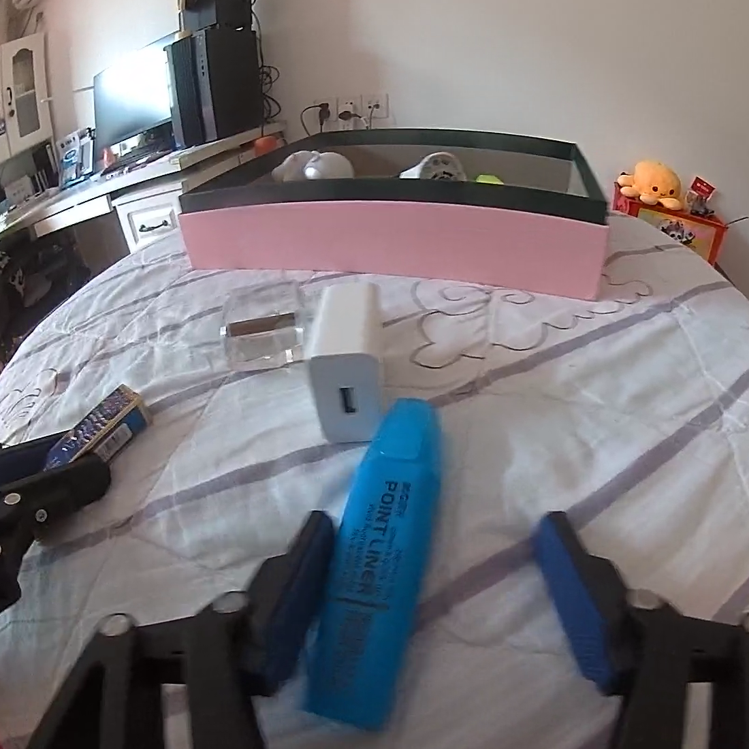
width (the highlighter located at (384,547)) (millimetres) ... 24
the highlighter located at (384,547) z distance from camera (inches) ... 4.1
